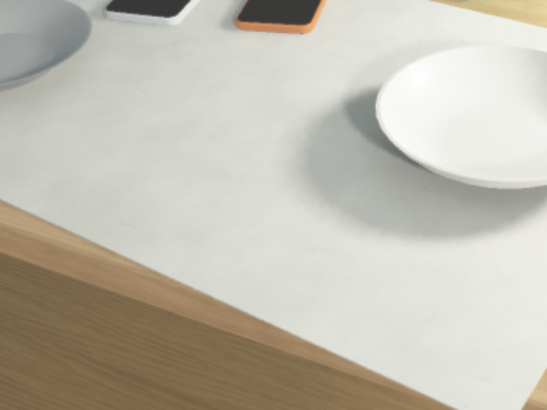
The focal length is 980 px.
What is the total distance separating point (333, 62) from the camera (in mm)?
774

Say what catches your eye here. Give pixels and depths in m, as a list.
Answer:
- bowl (504, 115): 0.692 m

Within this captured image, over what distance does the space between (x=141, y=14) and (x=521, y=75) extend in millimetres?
335

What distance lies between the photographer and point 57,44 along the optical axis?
82.1 centimetres

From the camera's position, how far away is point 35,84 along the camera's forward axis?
782 mm

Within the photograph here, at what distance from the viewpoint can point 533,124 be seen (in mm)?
679

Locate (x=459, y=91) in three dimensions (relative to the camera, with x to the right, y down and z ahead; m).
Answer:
(0.136, -0.083, 0.708)

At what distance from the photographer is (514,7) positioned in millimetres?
827

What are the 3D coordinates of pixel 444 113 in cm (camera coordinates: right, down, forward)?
(12.3, -6.6, 69.7)

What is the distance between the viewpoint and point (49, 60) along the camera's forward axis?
2.637ft

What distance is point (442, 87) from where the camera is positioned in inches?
27.85

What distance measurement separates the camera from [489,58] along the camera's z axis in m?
0.714
